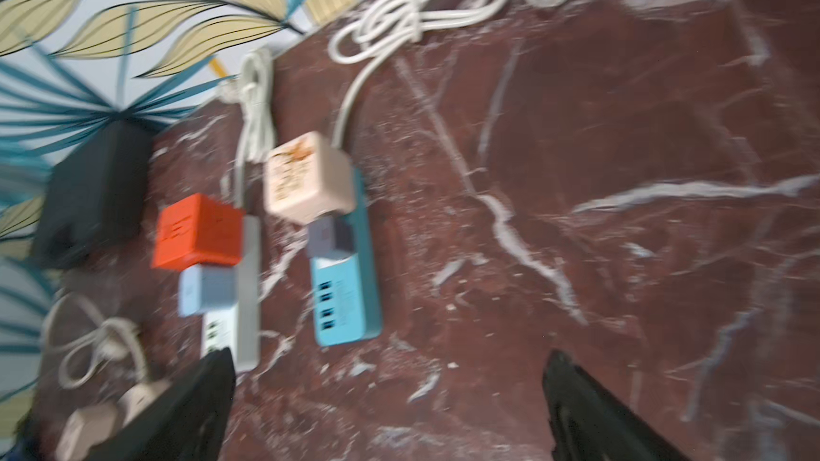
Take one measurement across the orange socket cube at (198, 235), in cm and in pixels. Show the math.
Actual span ≈ 6.4 cm
Edges: (196, 263), (202, 195)
Span in pixels = √((202 − 196)² + (263 − 195)²) = 68 px
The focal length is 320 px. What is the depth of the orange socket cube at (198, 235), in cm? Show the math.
Distance = focal length × actual span ÷ span in pixels = 320 × 6.4 ÷ 68 = 30.1 cm
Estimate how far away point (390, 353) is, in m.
0.280
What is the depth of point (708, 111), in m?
0.223
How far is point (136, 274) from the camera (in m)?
0.501
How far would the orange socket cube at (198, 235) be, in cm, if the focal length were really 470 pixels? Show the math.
Distance = focal length × actual span ÷ span in pixels = 470 × 6.4 ÷ 68 = 44.2 cm
